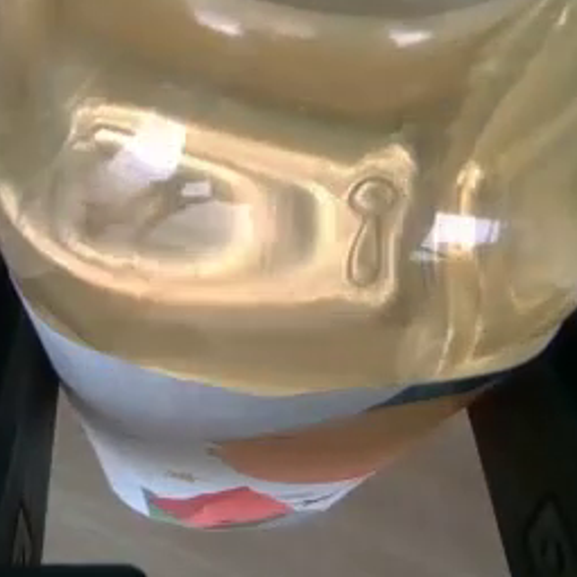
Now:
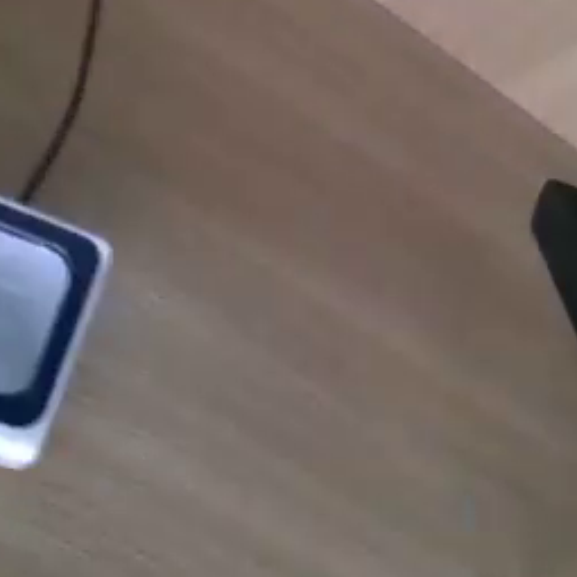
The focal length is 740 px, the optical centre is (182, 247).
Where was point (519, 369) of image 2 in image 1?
[398, 497]
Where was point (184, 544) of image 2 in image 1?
out of view
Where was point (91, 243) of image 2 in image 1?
out of view
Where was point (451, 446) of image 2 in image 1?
out of view
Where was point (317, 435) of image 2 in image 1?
out of view
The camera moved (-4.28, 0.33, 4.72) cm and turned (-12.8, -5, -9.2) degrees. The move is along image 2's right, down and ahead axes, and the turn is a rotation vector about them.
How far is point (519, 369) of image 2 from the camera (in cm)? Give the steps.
In image 1: (398, 497)
Lens distortion: small
With the camera's turn undone = (398, 497) rotated by (12.8, 5, 9.2) degrees = (427, 363)
Disparity in x = 427 - 519 = -92 px
Pixels from centre = 427 - 182 = 245 px
Depth = (focal length * move right - pixels from centre * move ahead) / disparity = (740 * (-4.28) - 245 * 4.72) / (-92) = (-3167.2 - 1156.4) / (-92) = -4323.6 / (-92) = 47.0 cm
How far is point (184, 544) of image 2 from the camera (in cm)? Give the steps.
In image 1: out of view, so can't triangulate
Estimated depth: about 36.3 cm
